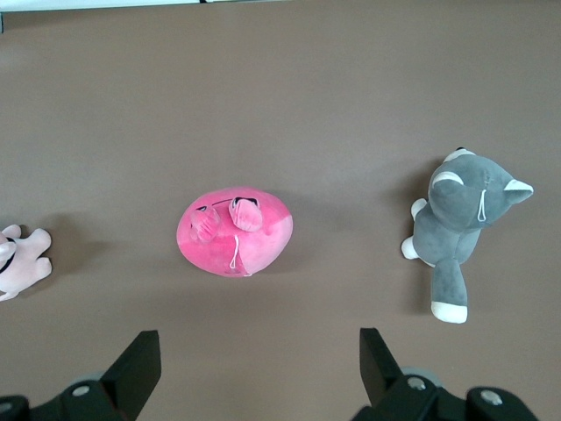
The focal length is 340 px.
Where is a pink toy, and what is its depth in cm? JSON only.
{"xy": [234, 230], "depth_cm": 48.1}
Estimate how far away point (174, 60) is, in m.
0.64
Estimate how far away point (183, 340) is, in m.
0.65
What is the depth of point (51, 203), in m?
0.65
